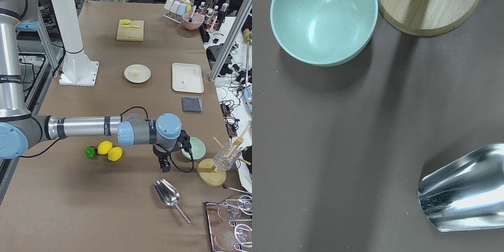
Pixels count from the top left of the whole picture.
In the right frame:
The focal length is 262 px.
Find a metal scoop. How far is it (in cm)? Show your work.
Pixel: (486, 188)
Edge pixels: (482, 147), (488, 229)
Apparent span = sqrt((488 - 482)^2 + (229 - 147)^2) = 82 px
True span ≈ 10.2 cm
Distance = focal length * true span / apparent span = 262 * 10.2 / 82 = 32.6 cm
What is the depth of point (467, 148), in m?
0.35
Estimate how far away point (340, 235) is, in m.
0.36
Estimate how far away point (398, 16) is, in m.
0.36
